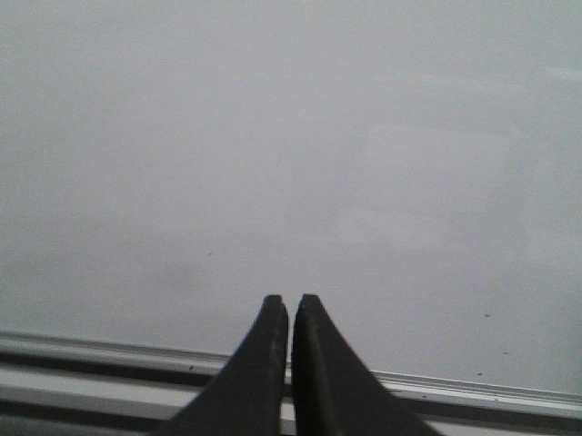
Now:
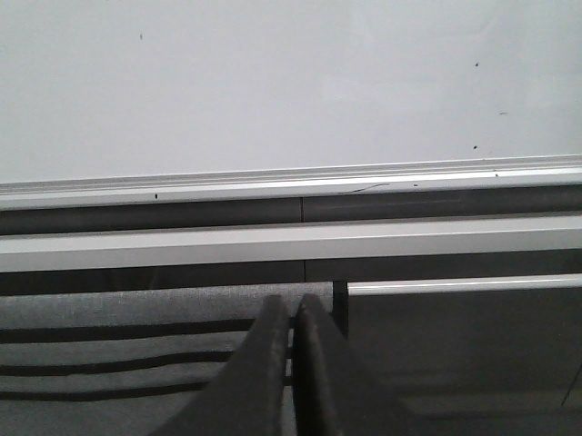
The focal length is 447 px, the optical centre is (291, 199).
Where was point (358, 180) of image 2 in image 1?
hidden
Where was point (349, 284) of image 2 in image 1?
out of view
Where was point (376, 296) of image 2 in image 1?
out of view
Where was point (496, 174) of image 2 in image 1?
[496, 399]
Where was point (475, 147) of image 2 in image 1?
[480, 374]
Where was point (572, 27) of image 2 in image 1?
[572, 302]
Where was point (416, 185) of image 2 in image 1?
[425, 397]
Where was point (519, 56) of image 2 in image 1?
[525, 315]
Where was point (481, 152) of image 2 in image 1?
[485, 378]
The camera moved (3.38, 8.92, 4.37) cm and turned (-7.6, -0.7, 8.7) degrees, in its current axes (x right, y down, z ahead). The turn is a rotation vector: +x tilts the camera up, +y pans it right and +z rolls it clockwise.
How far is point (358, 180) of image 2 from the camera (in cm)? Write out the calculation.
Match in image 1: hidden, so can't triangulate
Estimated depth: about 28.9 cm
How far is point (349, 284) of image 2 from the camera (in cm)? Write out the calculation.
Match in image 1: out of view, so can't triangulate
Estimated depth: about 35.3 cm
